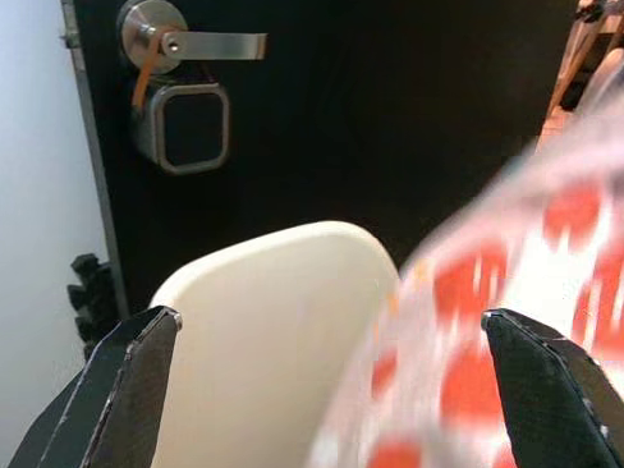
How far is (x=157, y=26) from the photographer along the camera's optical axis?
0.461 meters

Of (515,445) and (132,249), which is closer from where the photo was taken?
(515,445)

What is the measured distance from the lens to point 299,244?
1.347ft

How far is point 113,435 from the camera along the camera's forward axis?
7.3 centimetres

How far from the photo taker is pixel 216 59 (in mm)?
486

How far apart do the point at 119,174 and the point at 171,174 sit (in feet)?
0.196

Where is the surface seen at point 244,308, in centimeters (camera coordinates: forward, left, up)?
(37.9, 4.9, -5.5)

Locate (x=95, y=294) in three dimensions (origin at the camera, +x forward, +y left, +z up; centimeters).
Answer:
(66.4, 28.0, -7.8)

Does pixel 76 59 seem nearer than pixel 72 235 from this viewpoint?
Yes

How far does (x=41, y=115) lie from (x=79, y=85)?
111 millimetres

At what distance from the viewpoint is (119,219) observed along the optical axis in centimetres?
53.1

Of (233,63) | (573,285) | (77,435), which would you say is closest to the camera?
(77,435)

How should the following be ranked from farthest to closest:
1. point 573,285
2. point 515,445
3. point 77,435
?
1. point 573,285
2. point 515,445
3. point 77,435

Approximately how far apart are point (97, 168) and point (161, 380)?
1.528 feet

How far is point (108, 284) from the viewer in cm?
65.9

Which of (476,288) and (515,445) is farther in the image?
(476,288)

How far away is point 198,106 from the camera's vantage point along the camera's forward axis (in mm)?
480

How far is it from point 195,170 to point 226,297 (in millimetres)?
176

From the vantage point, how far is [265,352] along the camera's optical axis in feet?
1.282

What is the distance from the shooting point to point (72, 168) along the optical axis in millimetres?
602

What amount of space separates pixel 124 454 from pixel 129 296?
538 mm

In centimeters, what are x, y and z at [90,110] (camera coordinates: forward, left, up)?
(48.1, 20.5, 11.4)

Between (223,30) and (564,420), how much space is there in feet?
1.635
